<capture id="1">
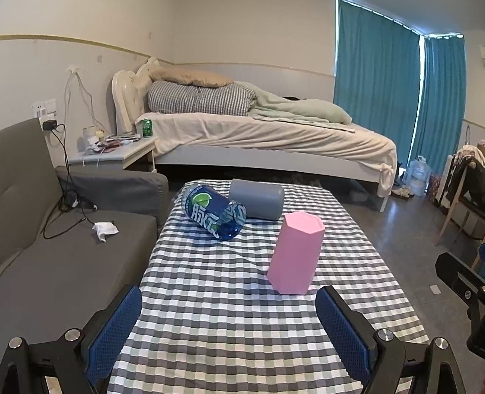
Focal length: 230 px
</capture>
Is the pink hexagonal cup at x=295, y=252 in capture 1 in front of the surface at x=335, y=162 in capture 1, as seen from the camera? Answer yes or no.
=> Yes.
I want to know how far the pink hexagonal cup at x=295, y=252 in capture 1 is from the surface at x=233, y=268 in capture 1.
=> 101 mm.
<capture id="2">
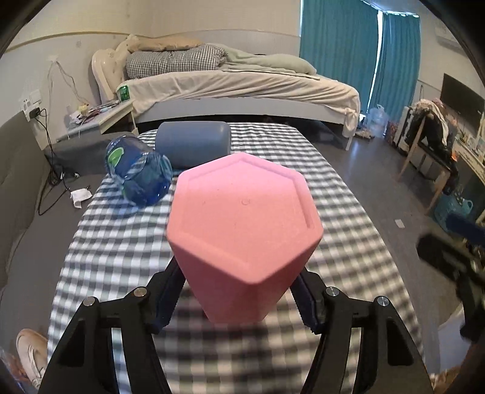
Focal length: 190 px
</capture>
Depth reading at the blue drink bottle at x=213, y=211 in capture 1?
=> 352 mm.
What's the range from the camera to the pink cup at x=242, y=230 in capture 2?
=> 62 mm.
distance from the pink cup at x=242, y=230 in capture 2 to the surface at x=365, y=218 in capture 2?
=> 222 mm.
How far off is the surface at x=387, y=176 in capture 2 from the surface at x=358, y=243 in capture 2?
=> 1648 mm.
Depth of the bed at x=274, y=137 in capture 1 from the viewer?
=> 1500 mm.
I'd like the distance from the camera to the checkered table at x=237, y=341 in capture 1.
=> 209 mm.
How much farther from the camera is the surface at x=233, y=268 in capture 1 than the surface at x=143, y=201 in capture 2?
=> 110 mm.
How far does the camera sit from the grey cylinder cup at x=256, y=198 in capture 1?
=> 420 mm.
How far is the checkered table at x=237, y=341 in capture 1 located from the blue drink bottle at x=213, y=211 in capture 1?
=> 198 mm.
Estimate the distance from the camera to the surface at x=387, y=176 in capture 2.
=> 1241 mm.
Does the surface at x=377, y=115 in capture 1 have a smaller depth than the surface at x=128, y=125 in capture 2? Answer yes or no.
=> No.
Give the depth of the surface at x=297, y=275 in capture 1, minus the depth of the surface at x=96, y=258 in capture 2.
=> 110 mm.
